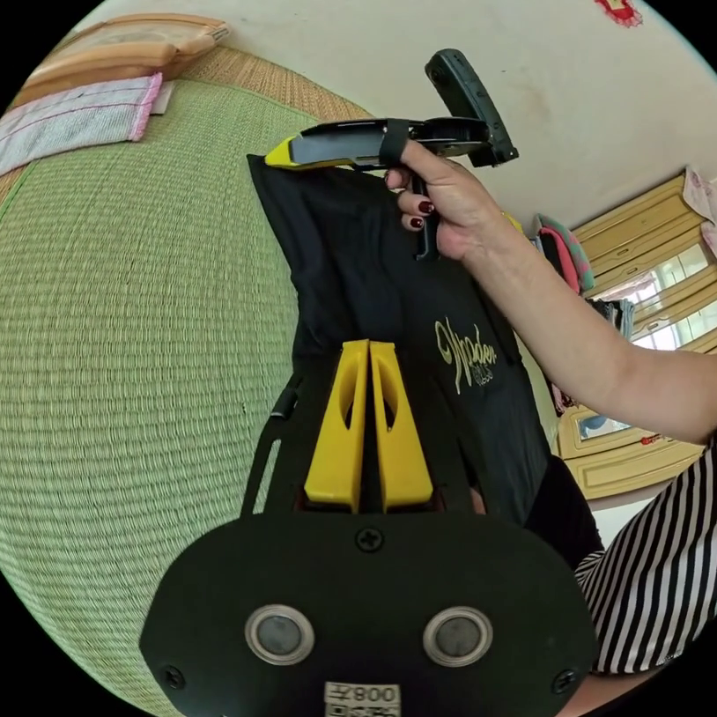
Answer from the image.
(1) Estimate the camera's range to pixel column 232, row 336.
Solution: around 166mm
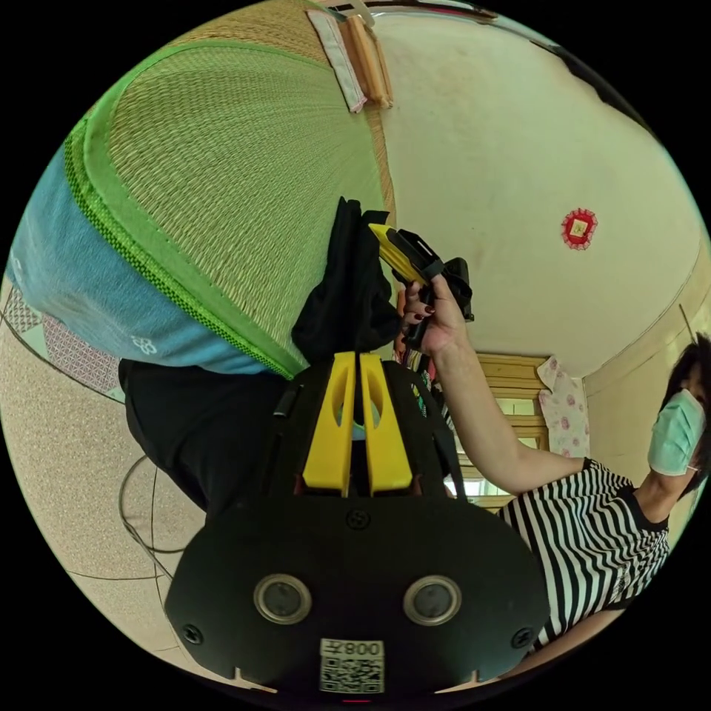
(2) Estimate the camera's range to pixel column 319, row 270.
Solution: around 266mm
